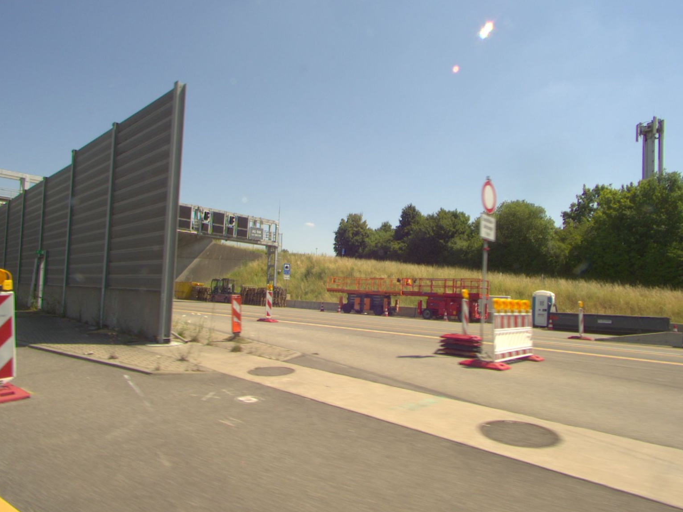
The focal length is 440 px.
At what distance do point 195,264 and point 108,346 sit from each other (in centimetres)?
5564

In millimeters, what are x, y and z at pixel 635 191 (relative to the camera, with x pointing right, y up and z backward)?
(30742, 6441, -45717)

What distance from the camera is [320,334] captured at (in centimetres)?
1340

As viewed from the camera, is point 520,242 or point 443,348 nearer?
point 443,348

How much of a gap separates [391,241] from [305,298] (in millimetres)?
32447

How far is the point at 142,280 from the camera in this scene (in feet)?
35.9

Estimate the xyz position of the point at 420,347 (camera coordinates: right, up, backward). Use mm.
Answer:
(2048, -2277, -11268)

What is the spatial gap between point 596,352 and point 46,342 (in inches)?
541

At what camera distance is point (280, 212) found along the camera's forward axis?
50.6 meters

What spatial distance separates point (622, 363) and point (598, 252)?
41.8 m

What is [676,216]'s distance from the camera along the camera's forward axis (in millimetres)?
41743

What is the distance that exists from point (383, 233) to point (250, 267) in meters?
28.7

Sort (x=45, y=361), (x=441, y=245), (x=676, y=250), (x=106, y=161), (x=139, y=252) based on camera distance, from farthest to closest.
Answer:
(x=441, y=245) > (x=676, y=250) > (x=106, y=161) > (x=139, y=252) > (x=45, y=361)

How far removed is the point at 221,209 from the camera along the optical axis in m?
44.7

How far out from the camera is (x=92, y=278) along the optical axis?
13730 mm

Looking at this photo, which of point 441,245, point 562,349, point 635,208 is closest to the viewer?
point 562,349

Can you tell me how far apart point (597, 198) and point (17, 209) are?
6036 cm

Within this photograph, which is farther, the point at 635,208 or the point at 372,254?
the point at 372,254

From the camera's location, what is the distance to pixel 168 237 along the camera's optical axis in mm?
9932

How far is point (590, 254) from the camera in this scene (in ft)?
155

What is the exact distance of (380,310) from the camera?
34.7 metres

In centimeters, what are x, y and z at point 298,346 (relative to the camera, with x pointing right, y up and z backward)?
(-101, -204, -1018)
